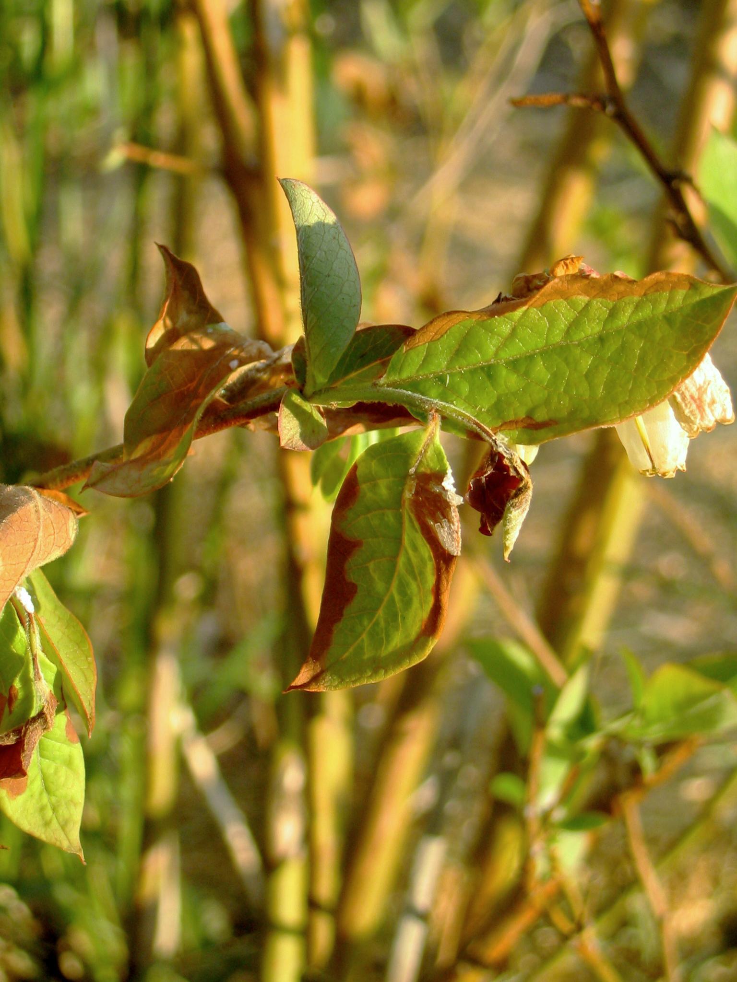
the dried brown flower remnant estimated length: 1.5 centimetres
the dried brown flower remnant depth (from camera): 17.8 centimetres
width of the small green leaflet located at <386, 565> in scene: 1.8 centimetres
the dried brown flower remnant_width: 0.9 centimetres
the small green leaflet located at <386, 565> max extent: 3.9 centimetres
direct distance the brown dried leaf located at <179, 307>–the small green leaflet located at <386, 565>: 5.3 centimetres
